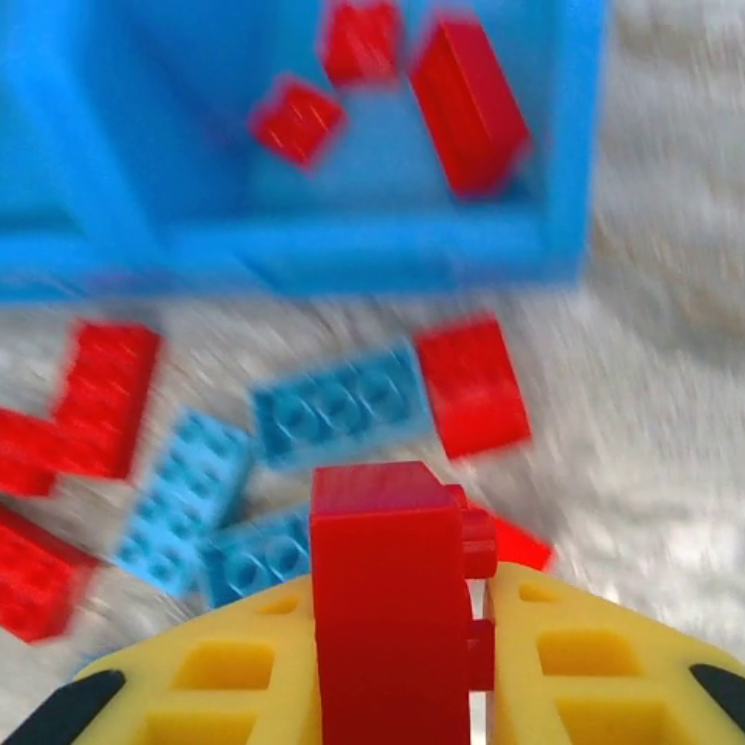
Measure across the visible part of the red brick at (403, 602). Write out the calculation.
True size ≈ 1.9 cm
Edges: (314, 602), (471, 602)
Size in the image = 471 - 314 = 157 px
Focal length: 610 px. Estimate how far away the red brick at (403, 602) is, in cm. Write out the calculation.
Distance from the camera = focal length * true size / size in the image = 610 * 1.9 / 157 = 7.4 cm
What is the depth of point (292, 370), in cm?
24.9
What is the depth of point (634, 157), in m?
0.24
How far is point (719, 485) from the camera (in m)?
0.21
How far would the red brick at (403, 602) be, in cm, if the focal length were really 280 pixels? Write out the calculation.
Distance from the camera = focal length * true size / size in the image = 280 * 1.9 / 157 = 3.4 cm
